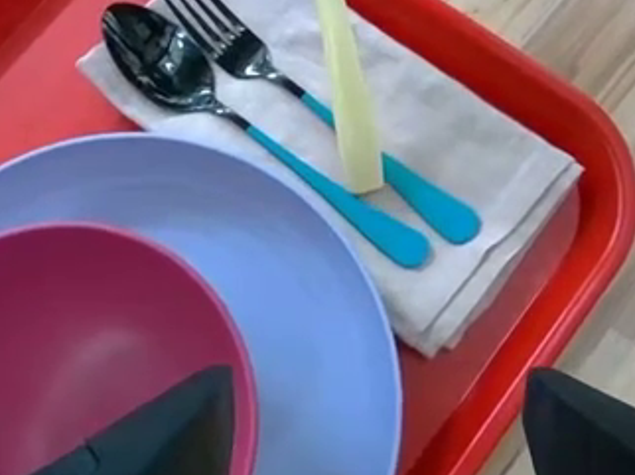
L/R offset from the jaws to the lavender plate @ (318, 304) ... Left by 1.7 centimetres
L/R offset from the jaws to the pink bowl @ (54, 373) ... Left by 13.4 centimetres
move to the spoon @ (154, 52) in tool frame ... Left by 10.0 centimetres, up by 5.9 centimetres and forward by 24.4 centimetres
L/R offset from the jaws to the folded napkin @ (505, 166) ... Right by 7.6 centimetres
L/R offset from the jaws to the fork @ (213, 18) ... Left by 7.4 centimetres
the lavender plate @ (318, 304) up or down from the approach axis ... Down
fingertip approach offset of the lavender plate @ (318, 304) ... 19.3 centimetres
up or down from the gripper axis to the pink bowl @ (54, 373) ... Down
